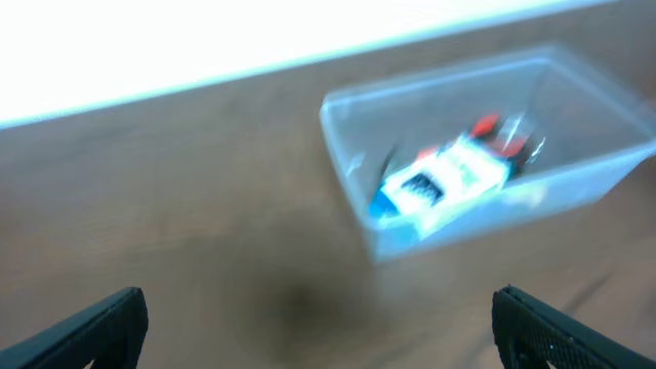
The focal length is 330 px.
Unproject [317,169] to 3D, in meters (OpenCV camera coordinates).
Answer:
(-0.018, -0.021, 0.455)

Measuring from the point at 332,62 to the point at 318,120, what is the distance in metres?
0.17

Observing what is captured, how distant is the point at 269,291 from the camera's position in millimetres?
351

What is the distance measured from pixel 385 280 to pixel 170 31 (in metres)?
0.52

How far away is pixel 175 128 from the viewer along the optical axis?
1.764 ft

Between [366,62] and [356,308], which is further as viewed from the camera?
[366,62]

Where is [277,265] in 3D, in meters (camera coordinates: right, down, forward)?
(-0.059, 0.090, 0.369)

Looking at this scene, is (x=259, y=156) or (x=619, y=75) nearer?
(x=259, y=156)

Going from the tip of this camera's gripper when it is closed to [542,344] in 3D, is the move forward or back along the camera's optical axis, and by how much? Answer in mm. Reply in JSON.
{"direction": "back", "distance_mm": 31}

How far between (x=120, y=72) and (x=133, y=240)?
0.34 metres

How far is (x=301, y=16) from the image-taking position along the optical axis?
576 millimetres

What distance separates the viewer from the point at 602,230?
1.189ft

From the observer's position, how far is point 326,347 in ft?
1.02

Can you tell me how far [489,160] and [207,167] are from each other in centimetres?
36.8

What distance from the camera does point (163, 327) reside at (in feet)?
0.29

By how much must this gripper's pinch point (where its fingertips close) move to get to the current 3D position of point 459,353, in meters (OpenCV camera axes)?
(0.118, 0.118, 0.203)

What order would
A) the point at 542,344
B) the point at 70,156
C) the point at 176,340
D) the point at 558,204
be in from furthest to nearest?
the point at 70,156, the point at 558,204, the point at 176,340, the point at 542,344

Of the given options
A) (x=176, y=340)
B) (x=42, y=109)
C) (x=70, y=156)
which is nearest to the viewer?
(x=176, y=340)

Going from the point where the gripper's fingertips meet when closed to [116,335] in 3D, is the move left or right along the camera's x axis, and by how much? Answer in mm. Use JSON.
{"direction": "left", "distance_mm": 44}

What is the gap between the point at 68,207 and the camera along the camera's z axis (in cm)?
44.9

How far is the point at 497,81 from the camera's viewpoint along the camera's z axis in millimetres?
427

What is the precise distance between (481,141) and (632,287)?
0.22m

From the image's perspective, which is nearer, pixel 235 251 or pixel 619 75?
pixel 235 251

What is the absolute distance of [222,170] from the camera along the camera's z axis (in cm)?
47.0

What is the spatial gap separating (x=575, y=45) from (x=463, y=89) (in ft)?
1.12

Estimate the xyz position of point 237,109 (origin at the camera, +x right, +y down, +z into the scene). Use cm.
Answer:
(-15.5, -12.7, 55.6)

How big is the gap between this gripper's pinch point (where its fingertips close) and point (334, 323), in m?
0.25
